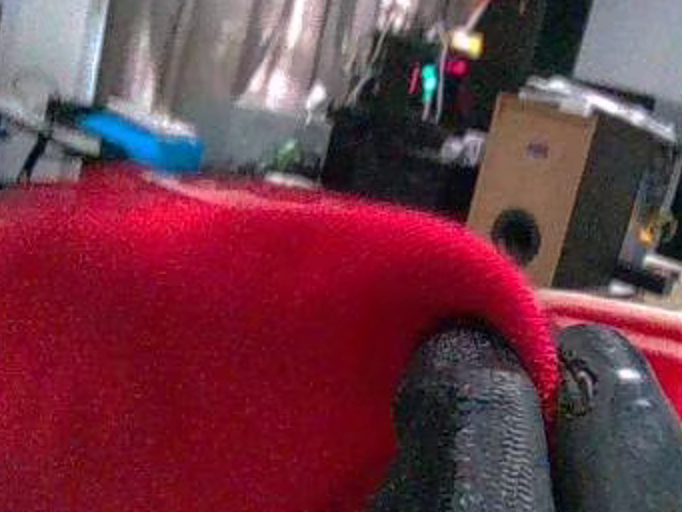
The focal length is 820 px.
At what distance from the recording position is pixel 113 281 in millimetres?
110

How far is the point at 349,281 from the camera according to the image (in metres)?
0.093

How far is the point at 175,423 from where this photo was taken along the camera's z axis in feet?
0.367

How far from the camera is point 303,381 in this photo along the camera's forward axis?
10.1 centimetres

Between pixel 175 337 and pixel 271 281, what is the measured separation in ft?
0.057

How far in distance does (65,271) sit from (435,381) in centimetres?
6.0

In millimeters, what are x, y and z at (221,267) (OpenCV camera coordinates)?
(-14, 2, 102)

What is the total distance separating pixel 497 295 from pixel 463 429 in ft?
0.060

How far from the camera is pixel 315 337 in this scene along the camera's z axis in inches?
3.87

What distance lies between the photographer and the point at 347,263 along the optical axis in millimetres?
93

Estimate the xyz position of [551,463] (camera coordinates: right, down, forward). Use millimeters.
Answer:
(19, 19, 70)

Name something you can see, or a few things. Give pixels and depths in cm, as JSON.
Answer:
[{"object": "red cloth", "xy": [153, 405], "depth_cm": 11.3}]

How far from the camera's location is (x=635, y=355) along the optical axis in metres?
0.080

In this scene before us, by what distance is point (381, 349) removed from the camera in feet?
0.305
